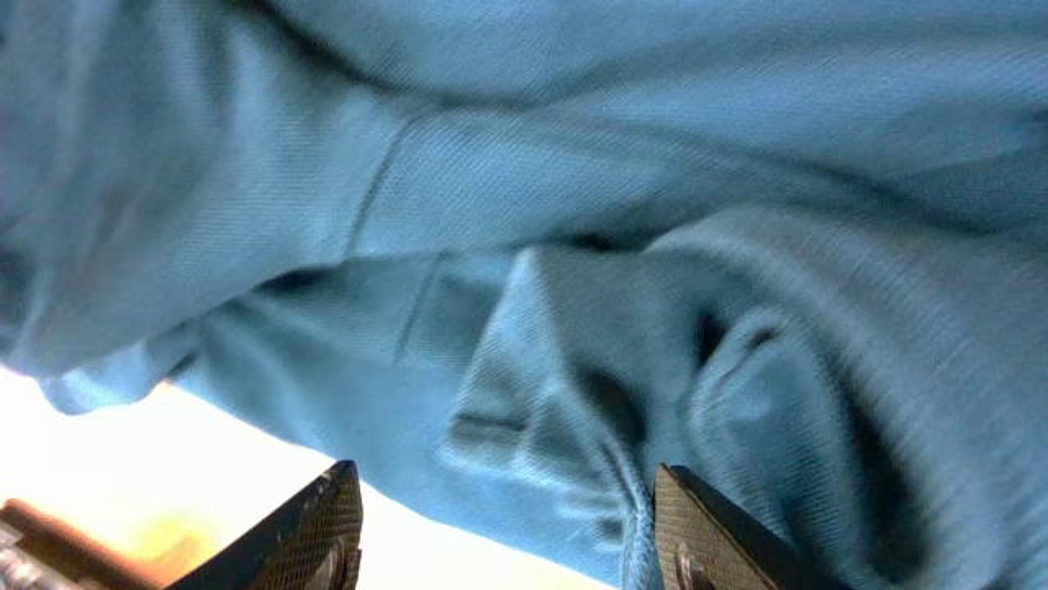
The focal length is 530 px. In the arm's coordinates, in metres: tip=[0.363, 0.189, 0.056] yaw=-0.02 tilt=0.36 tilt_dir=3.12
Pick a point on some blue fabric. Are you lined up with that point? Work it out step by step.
Blue fabric: pixel (449, 272)
Where the gripper would land: (601, 326)
Offset right in the image ≈ -0.047 m
Offset up in the image ≈ 0.010 m
Image right, in the arm's axes = (cos(yaw), sin(yaw)) = (cos(-0.02), sin(-0.02)) = (1.000, -0.020)
Image up, in the arm's axes = (-sin(yaw), cos(yaw)) = (0.020, 1.000)
Move = offset right × image right + offset up × image up = -0.047 × (1.000, -0.020) + 0.010 × (0.020, 1.000) = (-0.047, 0.011) m
Goal = tip + move = (0.363, 0.189) + (-0.047, 0.011) = (0.316, 0.200) m
Length of the move = √((-0.047)² + 0.011²) = 0.048 m
Lined up (within 0.02 m)? 0.048 ≥ 0.02, so no
